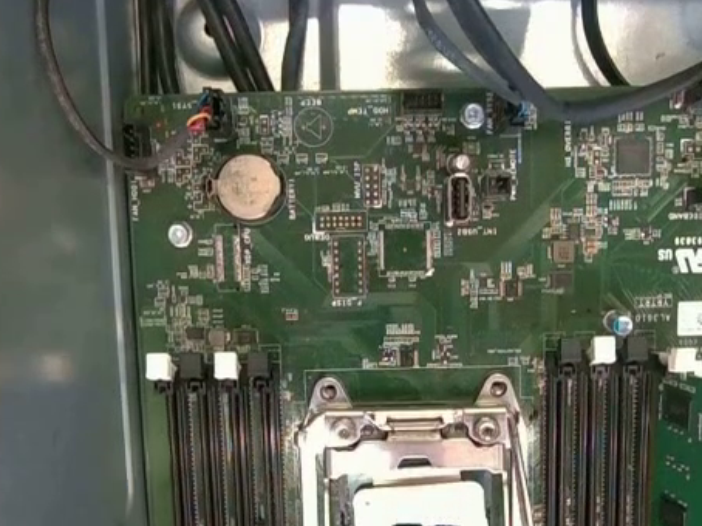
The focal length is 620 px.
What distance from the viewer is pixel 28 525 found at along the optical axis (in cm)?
14.5

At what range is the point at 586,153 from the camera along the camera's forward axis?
0.195 meters

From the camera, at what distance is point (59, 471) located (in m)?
0.160

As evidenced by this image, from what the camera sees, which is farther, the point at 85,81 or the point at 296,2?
the point at 296,2

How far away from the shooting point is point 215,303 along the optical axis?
0.665 feet

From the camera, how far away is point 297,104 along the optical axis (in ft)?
0.658

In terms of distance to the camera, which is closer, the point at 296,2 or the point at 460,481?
the point at 460,481

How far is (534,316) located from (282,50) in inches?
4.85

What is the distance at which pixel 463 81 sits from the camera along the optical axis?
0.684 ft

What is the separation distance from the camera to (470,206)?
184 millimetres

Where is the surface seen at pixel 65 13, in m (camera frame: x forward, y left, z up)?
(0.176, 0.076, 0.067)

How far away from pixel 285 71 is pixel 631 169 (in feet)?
0.388

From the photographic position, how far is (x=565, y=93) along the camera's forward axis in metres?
0.194

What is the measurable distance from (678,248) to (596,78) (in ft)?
0.208

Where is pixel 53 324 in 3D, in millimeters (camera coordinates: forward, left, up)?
(163, 77, -16)

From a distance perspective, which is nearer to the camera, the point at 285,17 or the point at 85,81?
the point at 85,81

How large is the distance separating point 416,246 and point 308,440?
72 millimetres

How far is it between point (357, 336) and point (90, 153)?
0.318ft

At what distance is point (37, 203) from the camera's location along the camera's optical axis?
0.522 ft

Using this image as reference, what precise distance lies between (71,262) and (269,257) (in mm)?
58

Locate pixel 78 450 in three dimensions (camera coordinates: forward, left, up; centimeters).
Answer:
(17.0, 7.5, -5.2)
